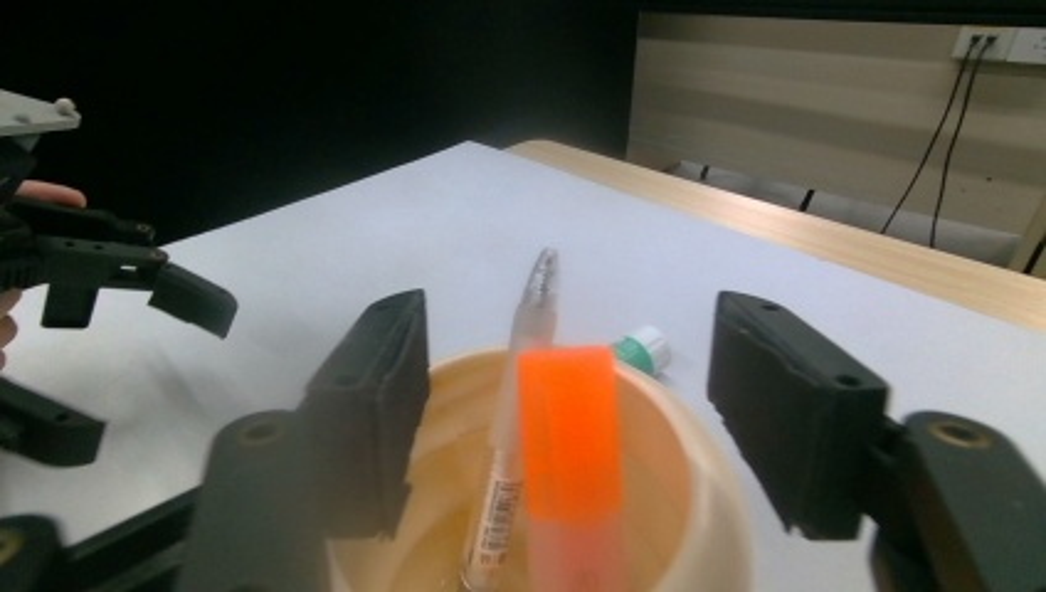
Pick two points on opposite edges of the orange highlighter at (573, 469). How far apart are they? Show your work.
Real size ~ 2.3 cm
Endpoints: (525, 473), (621, 467)
Size in pixels = sqrt((621 - 525)**2 + (473 - 467)**2) = 96 px
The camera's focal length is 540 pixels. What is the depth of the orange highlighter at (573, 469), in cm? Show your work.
Distance from the camera = focal length * real size / size in pixels = 540 * 2.3 / 96 = 12.9 cm
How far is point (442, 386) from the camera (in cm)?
15.5
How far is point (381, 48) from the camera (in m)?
0.762
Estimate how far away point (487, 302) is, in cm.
34.2
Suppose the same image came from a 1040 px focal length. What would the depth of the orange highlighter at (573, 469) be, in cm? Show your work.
Distance from the camera = focal length * real size / size in pixels = 1040 * 2.3 / 96 = 24.9 cm
